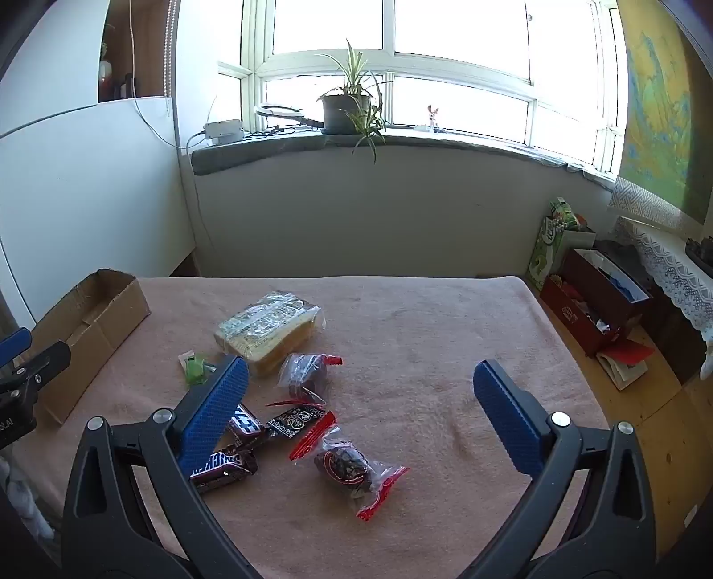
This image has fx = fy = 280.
Operator: In terms of depth, which comes first from the camera: pixel column 562, row 307 or pixel column 273, row 68? Reply in plain English.
Robot: Between pixel column 562, row 307 and pixel column 273, row 68, the one closer to the camera is pixel column 562, row 307.
Operator: In terms of depth, which comes first from the camera: pixel column 388, row 101 or pixel column 505, row 253? Reply in plain English.
Robot: Between pixel column 388, row 101 and pixel column 505, row 253, the one closer to the camera is pixel column 505, row 253.
Operator: In terms of depth, which comes first from the camera: pixel column 404, row 349 or pixel column 570, row 196? Reply in plain English.
Robot: Between pixel column 404, row 349 and pixel column 570, row 196, the one closer to the camera is pixel column 404, row 349.
Operator: What's the 3D distance pixel column 404, row 349 to pixel column 562, row 307? Reply in plain English.
Robot: From pixel column 404, row 349 to pixel column 562, row 307 it is 696 millimeters.
